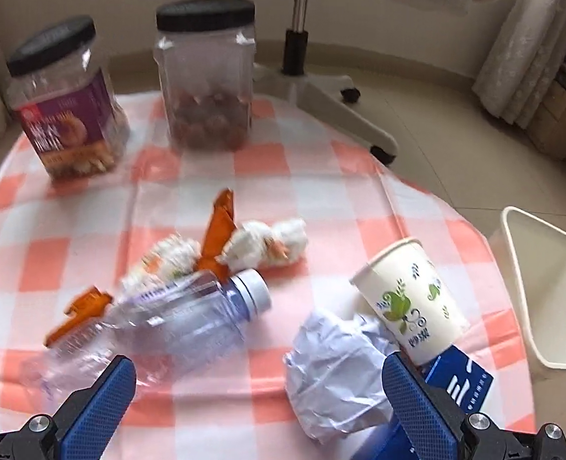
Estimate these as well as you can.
Question: Work out how far the surface at 46,243 is from the surface at 371,281. Give it in cm.
Answer: 29.6 cm.

Question: Camera-to-surface at 268,194 range? Give it in cm.
Answer: 29.4 cm.

Question: farther from camera: the surface at 421,296 or the surface at 277,196?
Answer: The surface at 277,196.

Question: What's the depth of the surface at 454,112 in this frame? Give it in cm.
Answer: 105.4 cm.

Question: Estimate depth: the surface at 371,281. Give it in cm.
Answer: 20.2 cm.

Question: Estimate depth: the surface at 46,243. Give it in cm.
Answer: 23.8 cm.

Question: How long would a straight line from the surface at 93,119 to the surface at 454,112 be? Give it in cm.
Answer: 125.7 cm.

